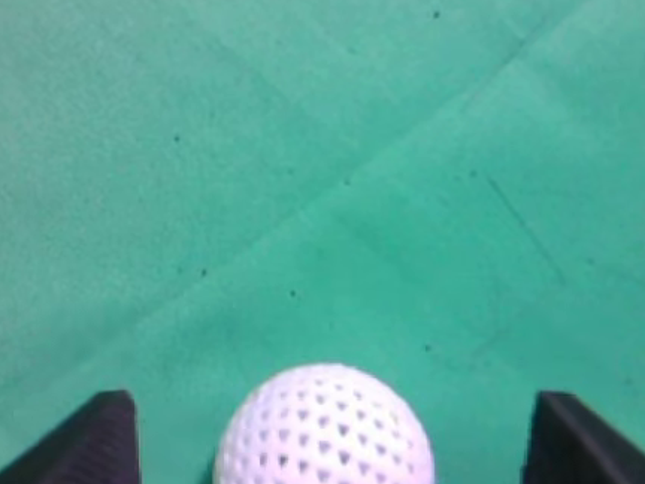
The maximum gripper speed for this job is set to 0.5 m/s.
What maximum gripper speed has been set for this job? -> The maximum gripper speed has been set to 0.5 m/s.
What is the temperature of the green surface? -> The temperature of the green surface cannot be determined from the photo.
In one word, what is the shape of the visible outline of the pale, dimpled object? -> Round
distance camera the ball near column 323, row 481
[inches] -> Approximately 4.6 in
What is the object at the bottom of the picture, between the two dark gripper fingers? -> A white, dimpled ball
